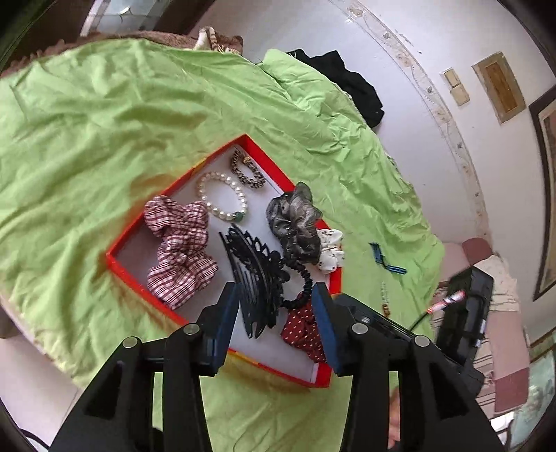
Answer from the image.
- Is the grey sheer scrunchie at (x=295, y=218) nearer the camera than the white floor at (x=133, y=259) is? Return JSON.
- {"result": false}
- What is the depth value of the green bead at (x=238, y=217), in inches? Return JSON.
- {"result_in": 9.6}
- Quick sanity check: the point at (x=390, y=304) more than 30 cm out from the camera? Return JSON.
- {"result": true}
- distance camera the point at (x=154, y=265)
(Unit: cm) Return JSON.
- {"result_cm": 15.5}
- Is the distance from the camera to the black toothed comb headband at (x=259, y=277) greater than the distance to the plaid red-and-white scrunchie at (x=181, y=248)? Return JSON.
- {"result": true}
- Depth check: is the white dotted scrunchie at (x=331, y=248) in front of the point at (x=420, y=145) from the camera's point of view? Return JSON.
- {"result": true}
